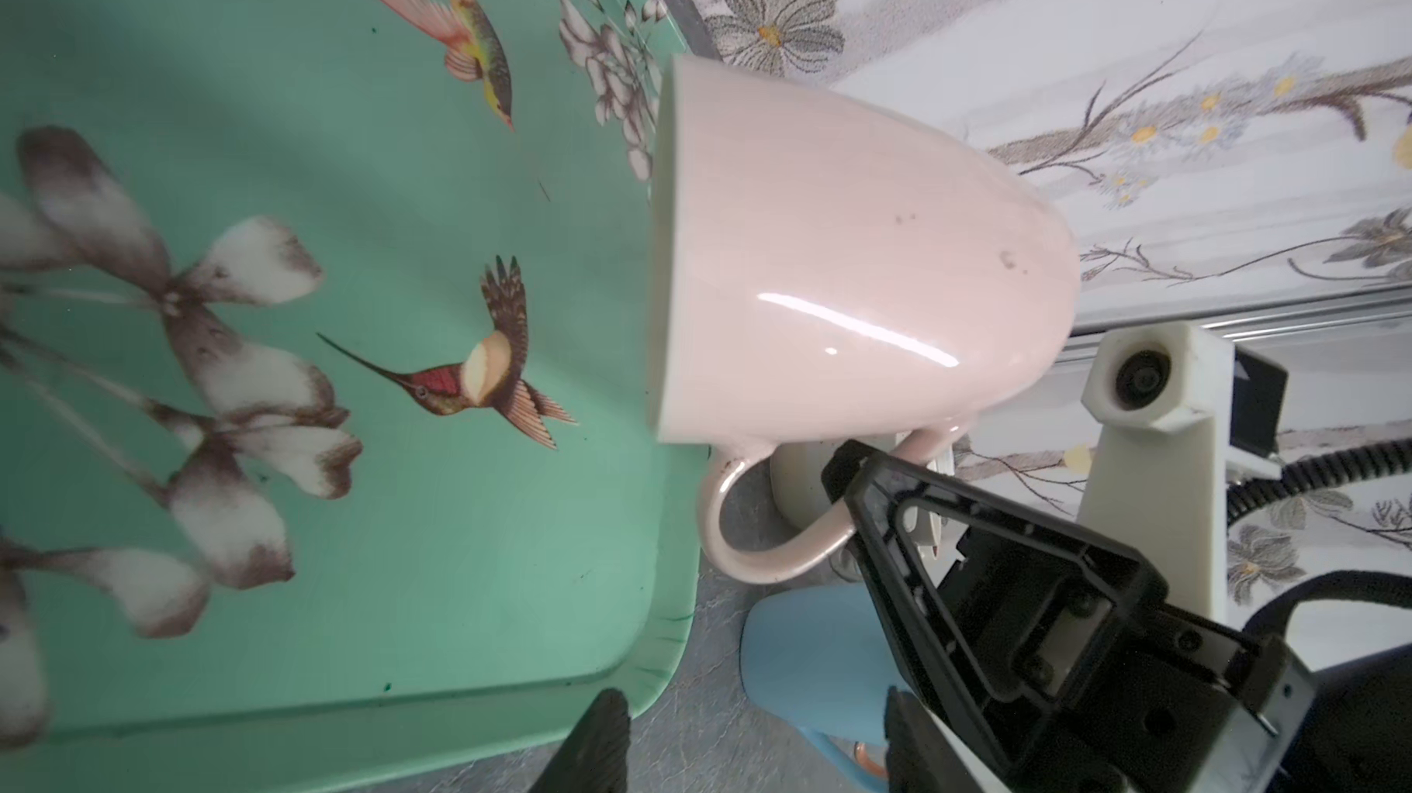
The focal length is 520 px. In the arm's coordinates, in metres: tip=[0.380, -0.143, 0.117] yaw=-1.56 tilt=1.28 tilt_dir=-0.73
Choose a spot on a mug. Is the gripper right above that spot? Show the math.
Mug: pixel (866, 271)
Where the gripper would land: (388, 683)
Offset right in the image ~ -0.008 m, ignoring height (the point only appears right of the landing spot because of the viewpoint)
Offset up in the image ~ 0.074 m
Image right, in the arm's axes = (cos(yaw), sin(yaw)) = (cos(-1.56), sin(-1.56)) = (0.011, -1.000)
Image up, in the arm's axes = (-sin(yaw), cos(yaw)) = (1.000, 0.011)
Move = offset right * image right + offset up * image up = -0.008 * (0.011, -1.000) + 0.074 * (1.000, 0.011) = (0.074, 0.009) m
Target = tip + move = (0.380, -0.143) + (0.074, 0.009) = (0.454, -0.134) m
Length of the move = sqrt(0.074**2 + 0.009**2) = 0.075 m
Lined up (within 0.02 m)? 0.075 >= 0.02, so no
